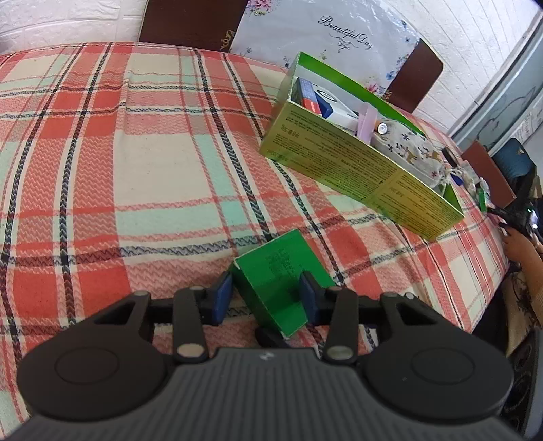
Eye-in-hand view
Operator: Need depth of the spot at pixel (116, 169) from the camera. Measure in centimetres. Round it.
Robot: Depth: 17 cm.
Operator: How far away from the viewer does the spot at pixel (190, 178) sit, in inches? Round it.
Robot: I'd say 8 in.
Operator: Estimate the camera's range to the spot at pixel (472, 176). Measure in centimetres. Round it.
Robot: Somewhere near 59 cm.
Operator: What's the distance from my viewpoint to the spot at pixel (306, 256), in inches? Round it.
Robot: Maybe 7 in.
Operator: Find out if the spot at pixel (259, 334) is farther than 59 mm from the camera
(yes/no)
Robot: yes
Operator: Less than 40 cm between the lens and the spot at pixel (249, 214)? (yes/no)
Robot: yes
